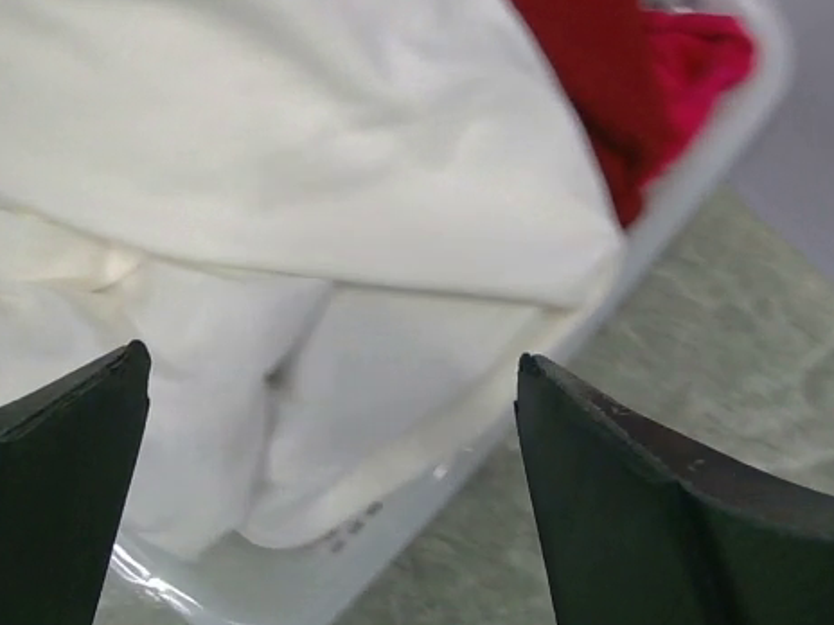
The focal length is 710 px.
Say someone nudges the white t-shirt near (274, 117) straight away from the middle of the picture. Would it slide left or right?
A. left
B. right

A.

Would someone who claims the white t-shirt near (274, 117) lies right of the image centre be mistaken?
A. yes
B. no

A.

